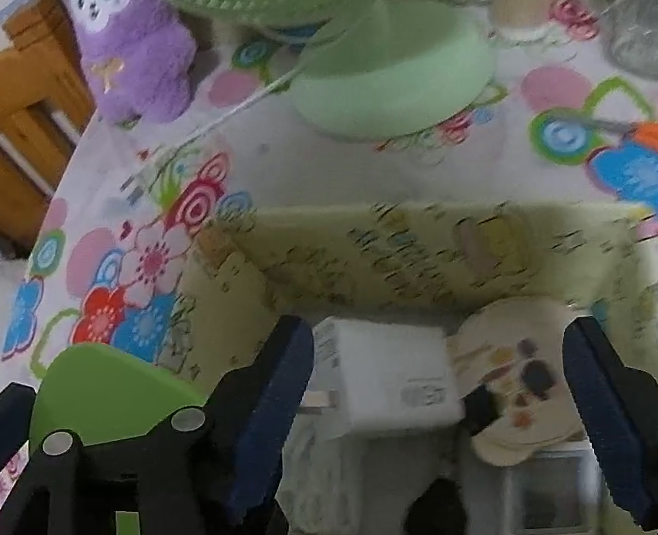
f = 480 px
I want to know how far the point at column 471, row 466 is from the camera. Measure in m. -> 0.213 metres
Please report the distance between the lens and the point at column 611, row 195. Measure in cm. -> 26.2 centimetres
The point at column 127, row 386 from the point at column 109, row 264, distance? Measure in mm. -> 267 millimetres
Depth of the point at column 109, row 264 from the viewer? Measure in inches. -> 14.4 inches
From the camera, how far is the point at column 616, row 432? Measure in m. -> 0.074 metres
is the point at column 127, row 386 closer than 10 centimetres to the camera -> no
